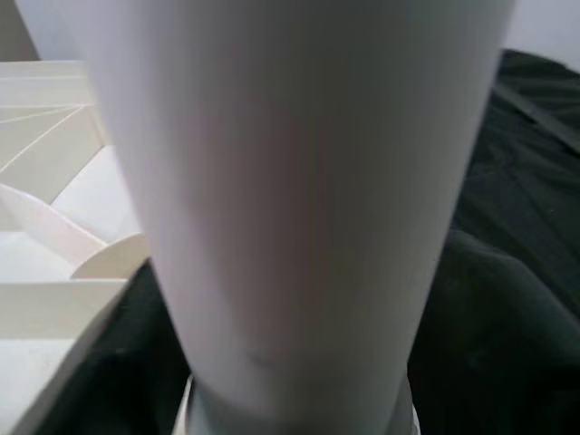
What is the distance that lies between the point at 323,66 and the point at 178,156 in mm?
22

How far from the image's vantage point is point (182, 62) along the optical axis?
42 mm

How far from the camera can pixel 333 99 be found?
0.136 ft

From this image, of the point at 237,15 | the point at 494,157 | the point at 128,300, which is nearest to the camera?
the point at 237,15

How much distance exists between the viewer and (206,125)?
4.4 centimetres

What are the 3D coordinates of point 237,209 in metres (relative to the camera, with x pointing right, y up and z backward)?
(-0.007, 0.001, -0.049)

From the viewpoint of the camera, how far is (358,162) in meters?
0.045

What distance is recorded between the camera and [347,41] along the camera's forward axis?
0.126 feet

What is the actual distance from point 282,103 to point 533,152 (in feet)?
1.105

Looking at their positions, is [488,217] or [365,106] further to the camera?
[488,217]

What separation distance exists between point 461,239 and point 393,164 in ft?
0.101

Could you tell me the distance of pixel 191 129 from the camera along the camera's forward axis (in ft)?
0.148

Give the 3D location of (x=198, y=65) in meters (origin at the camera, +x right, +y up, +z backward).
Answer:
(-0.010, 0.017, -0.041)

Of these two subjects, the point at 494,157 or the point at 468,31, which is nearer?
the point at 468,31

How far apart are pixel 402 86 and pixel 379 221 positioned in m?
0.018

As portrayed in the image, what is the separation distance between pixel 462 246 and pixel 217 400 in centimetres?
5.1

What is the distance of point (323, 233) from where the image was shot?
50 mm

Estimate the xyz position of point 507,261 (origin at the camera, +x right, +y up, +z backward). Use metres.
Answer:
(0.038, -0.008, -0.064)

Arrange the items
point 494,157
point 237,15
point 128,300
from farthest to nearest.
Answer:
1. point 494,157
2. point 128,300
3. point 237,15

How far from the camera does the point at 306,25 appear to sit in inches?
1.49

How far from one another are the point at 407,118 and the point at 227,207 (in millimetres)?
26

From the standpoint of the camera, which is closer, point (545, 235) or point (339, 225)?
point (339, 225)

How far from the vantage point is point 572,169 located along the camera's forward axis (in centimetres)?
27.8
